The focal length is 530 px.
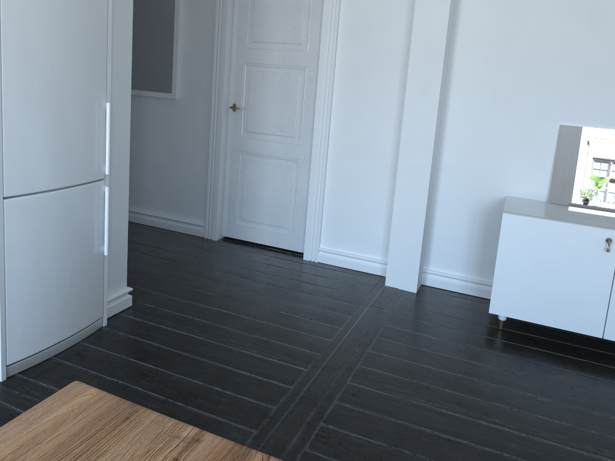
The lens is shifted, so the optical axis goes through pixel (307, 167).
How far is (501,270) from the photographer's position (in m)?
3.08

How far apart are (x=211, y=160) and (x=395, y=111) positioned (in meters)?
1.59

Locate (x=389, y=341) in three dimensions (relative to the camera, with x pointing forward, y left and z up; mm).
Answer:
(2938, -455, -969)

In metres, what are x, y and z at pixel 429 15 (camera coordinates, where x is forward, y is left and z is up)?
(3.40, -0.78, 0.98)

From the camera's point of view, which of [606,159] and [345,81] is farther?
[345,81]

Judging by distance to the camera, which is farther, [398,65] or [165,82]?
[165,82]

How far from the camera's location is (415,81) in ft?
11.4

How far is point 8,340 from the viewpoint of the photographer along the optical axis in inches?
90.7

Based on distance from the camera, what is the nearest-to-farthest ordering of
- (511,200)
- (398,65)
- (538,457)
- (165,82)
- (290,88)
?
1. (538,457)
2. (398,65)
3. (290,88)
4. (165,82)
5. (511,200)

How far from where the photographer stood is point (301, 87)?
4.09 metres

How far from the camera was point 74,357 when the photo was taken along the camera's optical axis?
254 cm

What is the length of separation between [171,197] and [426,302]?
235 cm

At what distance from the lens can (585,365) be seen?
9.34 feet

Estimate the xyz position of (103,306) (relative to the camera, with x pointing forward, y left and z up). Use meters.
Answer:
(2.83, 1.09, -0.74)

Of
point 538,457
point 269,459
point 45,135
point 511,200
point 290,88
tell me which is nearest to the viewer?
point 269,459

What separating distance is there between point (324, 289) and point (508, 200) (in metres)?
4.73

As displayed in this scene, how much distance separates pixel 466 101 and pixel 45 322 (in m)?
2.80

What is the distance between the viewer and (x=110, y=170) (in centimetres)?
284

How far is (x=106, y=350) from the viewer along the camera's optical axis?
262cm

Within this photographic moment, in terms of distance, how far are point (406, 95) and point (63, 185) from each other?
2.16 meters

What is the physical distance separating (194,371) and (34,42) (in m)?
1.63

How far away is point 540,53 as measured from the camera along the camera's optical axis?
3.36 meters

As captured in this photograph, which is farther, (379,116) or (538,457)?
(379,116)
